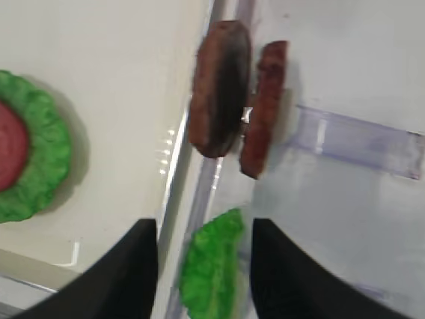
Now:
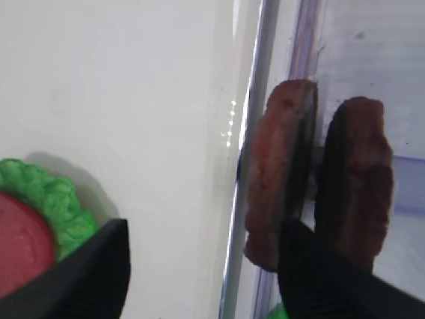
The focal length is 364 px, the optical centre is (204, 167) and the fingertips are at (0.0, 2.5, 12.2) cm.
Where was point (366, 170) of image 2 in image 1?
[268, 66]
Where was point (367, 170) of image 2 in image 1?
[268, 66]
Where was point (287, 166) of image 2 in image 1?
[219, 64]
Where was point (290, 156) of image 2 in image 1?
[221, 59]
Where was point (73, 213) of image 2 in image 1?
[50, 119]
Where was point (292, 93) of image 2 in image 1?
[227, 24]
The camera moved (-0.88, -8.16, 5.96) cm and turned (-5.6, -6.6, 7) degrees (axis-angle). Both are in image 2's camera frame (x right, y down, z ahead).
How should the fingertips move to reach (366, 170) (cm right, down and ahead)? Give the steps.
Match in image 1: (268, 66)
Lens distortion: small
With the camera's turn undone = (268, 66) rotated by (5.6, 6.6, -7) degrees = (299, 13)
Shift in y = 13 − 170 = -157 px
Pixels from centre = 13 − 167 = -154 px
Depth = (focal length × move down − pixels from centre × move ahead) ÷ shift = (364 × (-8.16) − (-154) × 5.96) ÷ (-157) = (-2970.24 − (-917.84)) ÷ (-157) = -2052.4 ÷ (-157) = 13.1 cm
Right of the camera = (x − centre x) × depth ÷ focal length = (366 − 204) × 13.1 ÷ 364 = 5.8 cm
Down from the camera = (y − centre y) × depth ÷ focal length = (170 − 167) × 13.1 ÷ 364 = 0.1 cm
From the fingertips = (right, down, depth) − fingertips = (5.8, 0.1, 13.1) − (0.0, 2.5, 12.2) = (5.8, -2.4, 0.9) cm
If I closed now, would that point be between the fingertips? no
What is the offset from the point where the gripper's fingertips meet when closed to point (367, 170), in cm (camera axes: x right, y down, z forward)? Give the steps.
Match in image 1: (268, 66)
Lens distortion: small
With the camera's turn undone = (268, 66) rotated by (5.6, 6.6, -7) degrees = (299, 13)
Shift in y = 13 − 170 = -157 px
Pixels from centre = 13 − 167 = -154 px
Depth = (focal length × move down − pixels from centre × move ahead) ÷ shift = (364 × (-8.16) − (-154) × 5.96) ÷ (-157) = (-2970.24 − (-917.84)) ÷ (-157) = -2052.4 ÷ (-157) = 13.1 cm
Right of the camera = (x − centre x) × depth ÷ focal length = (367 − 204) × 13.1 ÷ 364 = 5.9 cm
Down from the camera = (y − centre y) × depth ÷ focal length = (170 − 167) × 13.1 ÷ 364 = 0.1 cm
From the fingertips = (right, down, depth) − fingertips = (5.9, 0.1, 13.1) − (0.0, 2.5, 12.2) = (5.9, -2.4, 0.9) cm
If I closed now, would that point be between the fingertips? no
